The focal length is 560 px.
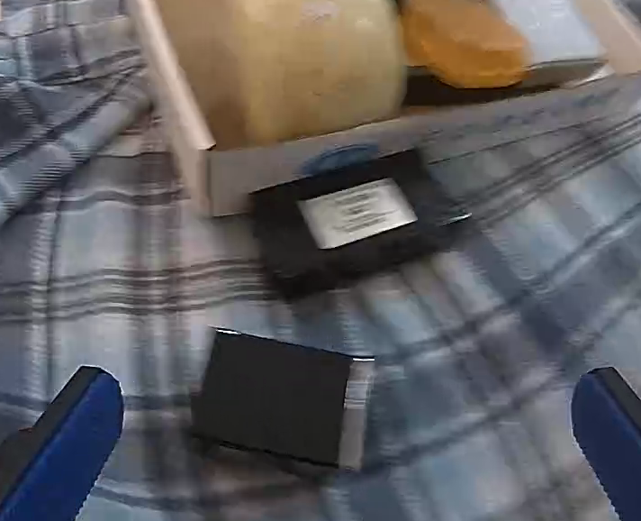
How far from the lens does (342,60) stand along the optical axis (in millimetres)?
155

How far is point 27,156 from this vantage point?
0.597 feet

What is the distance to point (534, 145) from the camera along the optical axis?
23.8 centimetres

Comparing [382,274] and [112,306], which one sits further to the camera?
[382,274]

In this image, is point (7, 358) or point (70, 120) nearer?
point (7, 358)

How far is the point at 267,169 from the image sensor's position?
6.68 inches

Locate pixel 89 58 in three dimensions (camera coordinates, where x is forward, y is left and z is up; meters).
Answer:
(0.214, 0.102, 0.085)

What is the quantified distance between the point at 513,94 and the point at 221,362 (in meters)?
0.191

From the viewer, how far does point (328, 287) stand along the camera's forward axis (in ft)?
0.591

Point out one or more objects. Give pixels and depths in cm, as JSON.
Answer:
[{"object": "small black box", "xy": [278, 412], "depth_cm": 13.0}]

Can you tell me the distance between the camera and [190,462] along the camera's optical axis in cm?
14.7

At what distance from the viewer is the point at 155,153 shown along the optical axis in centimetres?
20.0

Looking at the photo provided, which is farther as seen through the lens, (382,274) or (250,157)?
(382,274)

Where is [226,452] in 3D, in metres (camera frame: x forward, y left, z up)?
(0.150, 0.027, -0.055)

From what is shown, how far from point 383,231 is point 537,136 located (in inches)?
4.52

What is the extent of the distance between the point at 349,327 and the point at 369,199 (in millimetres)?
42

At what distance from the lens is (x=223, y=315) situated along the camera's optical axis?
0.172 meters

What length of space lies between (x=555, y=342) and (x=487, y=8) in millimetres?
150
